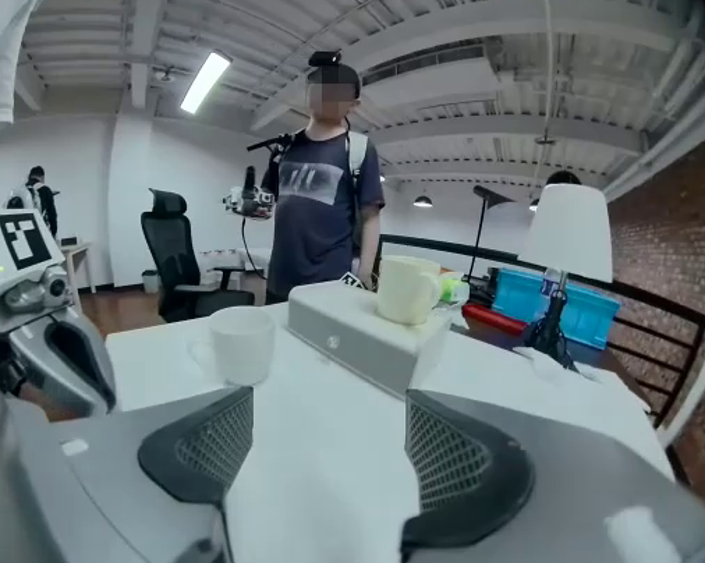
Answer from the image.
- the point at (510, 223) camera range: 430.8 centimetres.
- deeper object, the point at (478, 123) vs the point at (160, 330): The point at (478, 123).
- camera depth of the point at (300, 230): 71.5 centimetres.
- the point at (269, 287) depth value: 82.9 centimetres.
- the point at (461, 195) z-depth: 507.7 centimetres.
